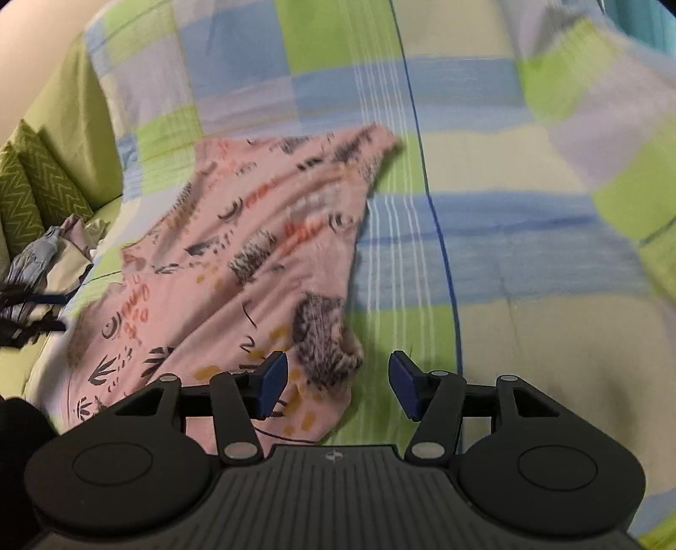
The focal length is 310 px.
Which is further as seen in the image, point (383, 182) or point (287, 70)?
point (287, 70)

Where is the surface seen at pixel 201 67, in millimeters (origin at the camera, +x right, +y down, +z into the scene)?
(-215, -365, 396)

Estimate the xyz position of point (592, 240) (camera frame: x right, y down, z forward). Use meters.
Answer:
(0.211, -0.040, 0.190)

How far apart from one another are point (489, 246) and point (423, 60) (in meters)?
0.34

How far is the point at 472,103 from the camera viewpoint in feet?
1.22

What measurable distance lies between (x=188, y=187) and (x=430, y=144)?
0.35 m

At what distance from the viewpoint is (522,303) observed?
0.18 meters

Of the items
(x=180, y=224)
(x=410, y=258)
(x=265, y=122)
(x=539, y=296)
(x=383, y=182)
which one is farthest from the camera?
(x=265, y=122)

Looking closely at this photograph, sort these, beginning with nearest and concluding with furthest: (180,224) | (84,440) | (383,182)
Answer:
1. (84,440)
2. (383,182)
3. (180,224)

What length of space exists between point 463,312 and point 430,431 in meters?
0.14

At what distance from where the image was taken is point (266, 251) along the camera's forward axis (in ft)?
0.91

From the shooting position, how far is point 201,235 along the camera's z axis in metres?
0.33

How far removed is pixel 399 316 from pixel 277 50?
0.45 metres

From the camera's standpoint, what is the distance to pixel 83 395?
235 millimetres

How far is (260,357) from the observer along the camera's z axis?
0.677 ft

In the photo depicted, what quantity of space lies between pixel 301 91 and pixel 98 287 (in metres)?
0.42

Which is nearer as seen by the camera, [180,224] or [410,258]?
[410,258]

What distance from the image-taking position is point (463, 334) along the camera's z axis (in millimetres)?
180

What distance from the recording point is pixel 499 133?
13.14 inches

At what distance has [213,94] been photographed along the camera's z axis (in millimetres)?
430

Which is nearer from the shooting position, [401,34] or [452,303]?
[452,303]

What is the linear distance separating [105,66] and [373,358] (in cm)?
70.2

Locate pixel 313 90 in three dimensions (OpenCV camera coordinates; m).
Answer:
(-0.028, -0.307, 0.420)
